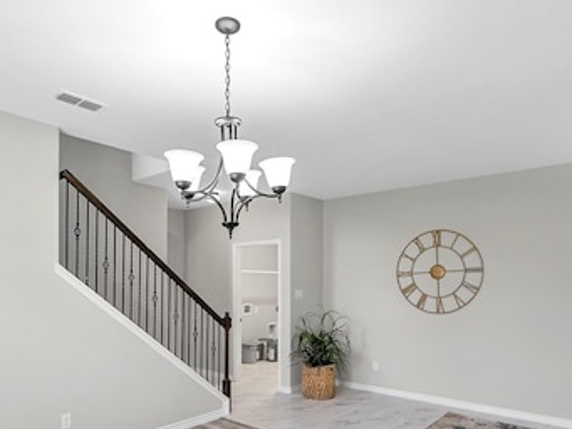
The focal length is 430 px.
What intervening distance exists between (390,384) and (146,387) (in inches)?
122

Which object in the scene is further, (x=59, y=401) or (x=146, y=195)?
(x=146, y=195)

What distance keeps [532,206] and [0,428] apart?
5.11 m

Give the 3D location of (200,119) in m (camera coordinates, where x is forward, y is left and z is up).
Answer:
(3.18, 0.63, 0.65)

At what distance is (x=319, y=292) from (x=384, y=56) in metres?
3.99

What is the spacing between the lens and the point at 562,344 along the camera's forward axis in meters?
4.28

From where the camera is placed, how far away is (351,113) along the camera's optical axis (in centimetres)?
314

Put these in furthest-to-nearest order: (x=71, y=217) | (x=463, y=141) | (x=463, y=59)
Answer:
(x=71, y=217), (x=463, y=141), (x=463, y=59)

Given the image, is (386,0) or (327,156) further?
(327,156)

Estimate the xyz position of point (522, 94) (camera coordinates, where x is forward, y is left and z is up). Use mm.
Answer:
(2921, -1454, 709)

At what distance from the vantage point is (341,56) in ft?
7.86

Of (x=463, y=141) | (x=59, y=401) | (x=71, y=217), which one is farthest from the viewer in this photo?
(x=71, y=217)

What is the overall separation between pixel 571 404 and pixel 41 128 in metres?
5.30

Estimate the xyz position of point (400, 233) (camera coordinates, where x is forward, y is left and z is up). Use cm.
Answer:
(541, -138, -28)

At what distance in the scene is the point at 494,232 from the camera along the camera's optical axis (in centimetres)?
481

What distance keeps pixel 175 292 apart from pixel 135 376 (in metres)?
2.26

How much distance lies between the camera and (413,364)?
5.09m

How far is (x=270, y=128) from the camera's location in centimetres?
336

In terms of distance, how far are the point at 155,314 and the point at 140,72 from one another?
3.35 meters

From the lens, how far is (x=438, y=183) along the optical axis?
523 centimetres

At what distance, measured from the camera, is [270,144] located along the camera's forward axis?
3.72 meters

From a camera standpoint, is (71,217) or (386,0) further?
(71,217)

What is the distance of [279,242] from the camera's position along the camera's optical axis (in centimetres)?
560
